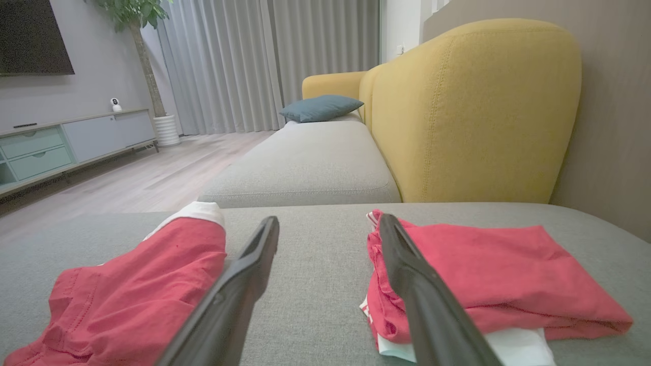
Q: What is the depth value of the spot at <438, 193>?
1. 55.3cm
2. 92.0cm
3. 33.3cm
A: 1. 55.3cm
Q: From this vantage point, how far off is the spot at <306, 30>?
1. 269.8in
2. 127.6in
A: 2. 127.6in
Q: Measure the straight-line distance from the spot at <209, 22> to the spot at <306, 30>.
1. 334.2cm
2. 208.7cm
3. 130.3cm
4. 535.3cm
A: 3. 130.3cm
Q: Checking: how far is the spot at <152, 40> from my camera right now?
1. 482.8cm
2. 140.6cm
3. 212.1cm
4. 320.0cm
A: 4. 320.0cm
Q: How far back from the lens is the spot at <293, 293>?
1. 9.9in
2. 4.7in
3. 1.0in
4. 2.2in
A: 1. 9.9in
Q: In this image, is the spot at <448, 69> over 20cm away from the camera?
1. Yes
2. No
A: 1. Yes
